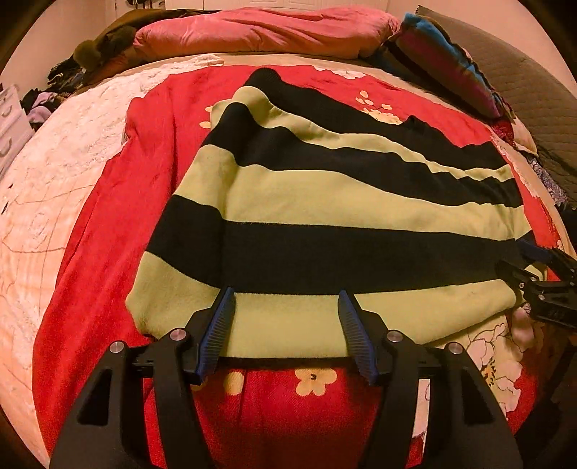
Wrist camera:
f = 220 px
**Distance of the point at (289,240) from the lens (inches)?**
4.9 inches

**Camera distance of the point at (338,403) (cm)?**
9.3 centimeters

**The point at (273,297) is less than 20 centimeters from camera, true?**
yes

